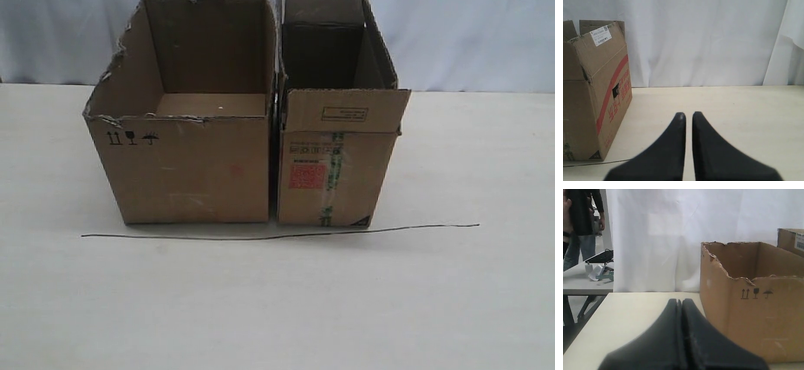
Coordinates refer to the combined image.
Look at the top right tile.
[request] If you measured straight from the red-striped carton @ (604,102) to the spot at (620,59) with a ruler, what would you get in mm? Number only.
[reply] 141
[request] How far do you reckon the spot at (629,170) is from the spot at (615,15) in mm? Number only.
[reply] 618
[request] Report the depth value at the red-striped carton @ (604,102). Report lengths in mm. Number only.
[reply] 380
